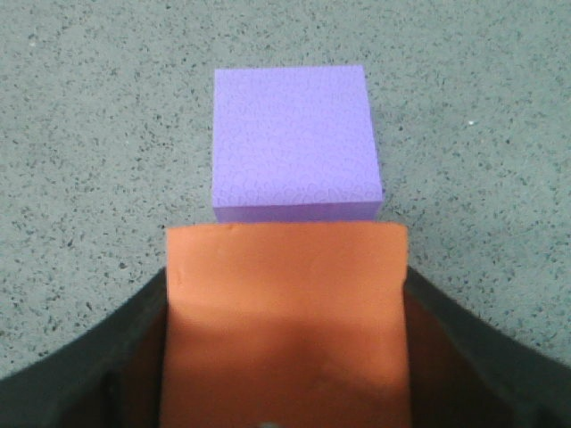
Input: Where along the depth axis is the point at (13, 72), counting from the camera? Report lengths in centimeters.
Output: The camera is 24.9 cm from the point at (13, 72).
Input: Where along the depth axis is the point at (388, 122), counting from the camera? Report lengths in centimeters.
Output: The camera is 23.6 cm from the point at (388, 122).
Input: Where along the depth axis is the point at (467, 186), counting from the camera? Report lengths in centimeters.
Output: The camera is 22.1 cm from the point at (467, 186).
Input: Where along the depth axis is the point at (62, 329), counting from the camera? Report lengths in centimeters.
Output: The camera is 19.1 cm from the point at (62, 329).
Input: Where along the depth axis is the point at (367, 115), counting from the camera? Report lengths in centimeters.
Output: The camera is 16.7 cm from the point at (367, 115).
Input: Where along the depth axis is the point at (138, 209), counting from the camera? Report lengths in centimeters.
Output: The camera is 21.4 cm from the point at (138, 209).
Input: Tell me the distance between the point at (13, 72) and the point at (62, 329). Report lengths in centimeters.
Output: About 15.1 cm, straight-line.
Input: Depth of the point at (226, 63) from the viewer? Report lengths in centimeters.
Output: 25.3 cm.
